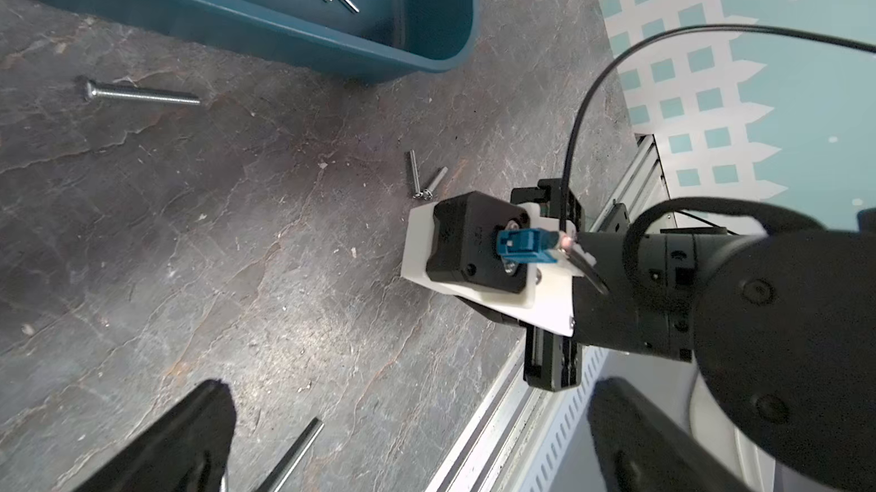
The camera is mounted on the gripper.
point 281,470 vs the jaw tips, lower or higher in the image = lower
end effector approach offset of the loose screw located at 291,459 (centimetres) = 5.2
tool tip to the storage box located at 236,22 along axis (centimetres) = 9.3
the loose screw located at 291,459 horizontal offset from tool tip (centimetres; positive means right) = -5.9
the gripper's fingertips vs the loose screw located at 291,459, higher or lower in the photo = higher
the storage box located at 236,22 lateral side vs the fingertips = left
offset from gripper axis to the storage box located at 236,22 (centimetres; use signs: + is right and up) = -6.5, 7.7
